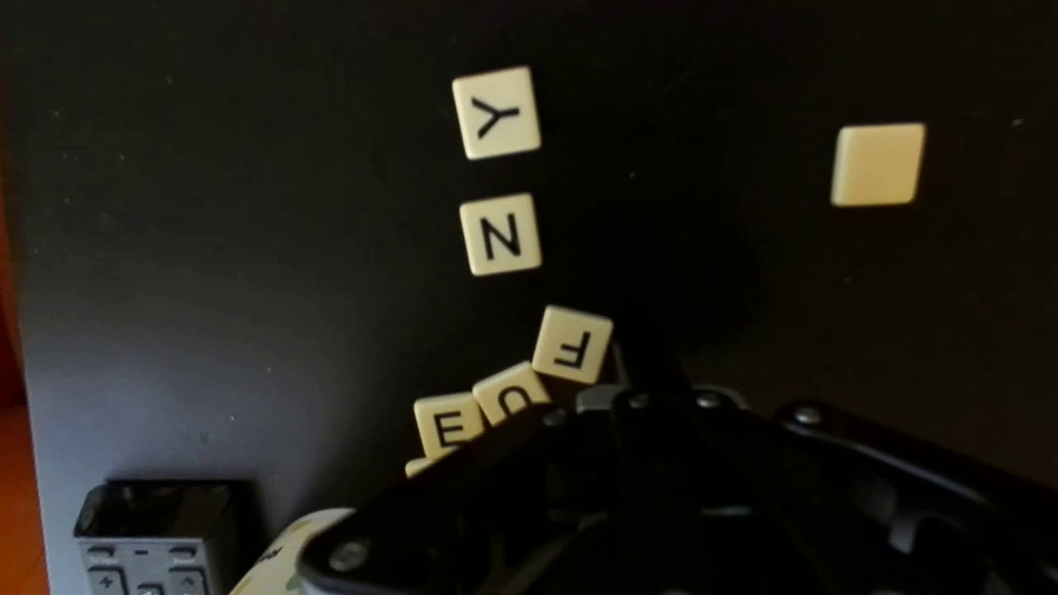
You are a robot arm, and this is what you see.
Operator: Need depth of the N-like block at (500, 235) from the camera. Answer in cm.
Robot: 16
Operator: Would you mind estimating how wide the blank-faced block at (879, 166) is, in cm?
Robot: 2
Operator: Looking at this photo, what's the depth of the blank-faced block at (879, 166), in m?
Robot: 0.15
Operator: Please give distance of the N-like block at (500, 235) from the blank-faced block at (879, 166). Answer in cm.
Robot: 10
